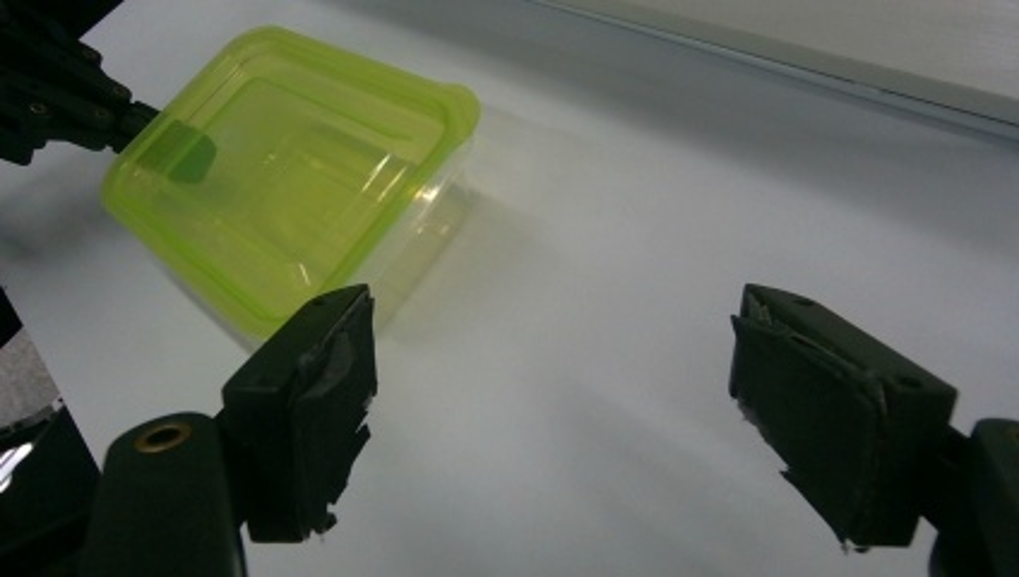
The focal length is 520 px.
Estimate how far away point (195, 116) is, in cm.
24.2
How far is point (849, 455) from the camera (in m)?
0.071
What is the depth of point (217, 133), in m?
0.245
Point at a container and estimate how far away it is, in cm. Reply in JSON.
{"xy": [344, 186], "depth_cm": 23.8}
